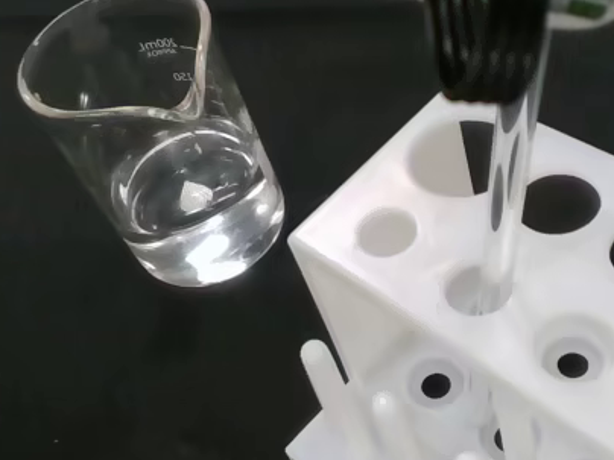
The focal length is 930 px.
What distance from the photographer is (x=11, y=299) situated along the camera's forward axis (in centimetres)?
38.9

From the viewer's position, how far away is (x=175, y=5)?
0.333m

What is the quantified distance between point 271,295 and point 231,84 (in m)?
0.083

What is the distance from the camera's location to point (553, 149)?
24.6 cm

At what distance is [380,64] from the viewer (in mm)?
422

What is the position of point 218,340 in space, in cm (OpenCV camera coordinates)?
(-3.3, 4.1, 34.8)

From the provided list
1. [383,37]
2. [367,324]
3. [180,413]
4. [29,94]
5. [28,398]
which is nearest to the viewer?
[367,324]

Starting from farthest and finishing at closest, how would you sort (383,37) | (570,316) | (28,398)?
(383,37) > (28,398) > (570,316)

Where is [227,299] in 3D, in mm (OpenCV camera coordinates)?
(-31, 27, 359)

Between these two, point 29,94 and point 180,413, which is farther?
point 180,413

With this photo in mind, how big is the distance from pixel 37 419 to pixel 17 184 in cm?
13.0

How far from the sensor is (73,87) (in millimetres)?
338

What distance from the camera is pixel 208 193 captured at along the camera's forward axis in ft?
1.101

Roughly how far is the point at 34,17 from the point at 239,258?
0.790 feet

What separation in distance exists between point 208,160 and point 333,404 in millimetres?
105

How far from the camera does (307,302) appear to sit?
1.142 ft

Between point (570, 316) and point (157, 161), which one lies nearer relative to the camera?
point (570, 316)

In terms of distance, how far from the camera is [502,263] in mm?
214

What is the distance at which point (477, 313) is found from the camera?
0.224 meters

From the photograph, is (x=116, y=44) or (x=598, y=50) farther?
(x=598, y=50)

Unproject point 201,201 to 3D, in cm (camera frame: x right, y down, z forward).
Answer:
(-3.8, -1.0, 33.6)

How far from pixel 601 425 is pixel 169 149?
17.5cm

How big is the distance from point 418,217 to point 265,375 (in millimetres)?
115
